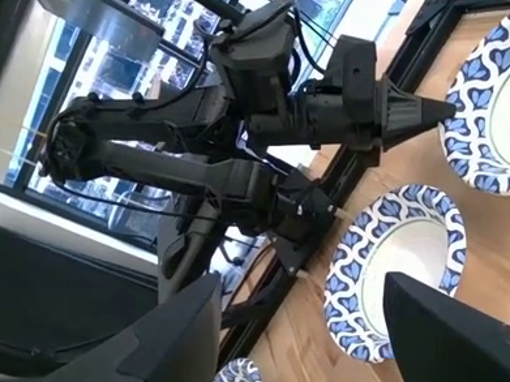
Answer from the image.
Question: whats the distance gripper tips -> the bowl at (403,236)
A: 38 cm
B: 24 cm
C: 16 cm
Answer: A

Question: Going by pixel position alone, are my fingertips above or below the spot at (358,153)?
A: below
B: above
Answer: A

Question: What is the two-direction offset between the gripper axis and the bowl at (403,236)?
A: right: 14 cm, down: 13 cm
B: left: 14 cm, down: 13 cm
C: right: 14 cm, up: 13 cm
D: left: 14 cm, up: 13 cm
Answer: A

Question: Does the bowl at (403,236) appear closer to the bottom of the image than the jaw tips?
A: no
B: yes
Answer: A

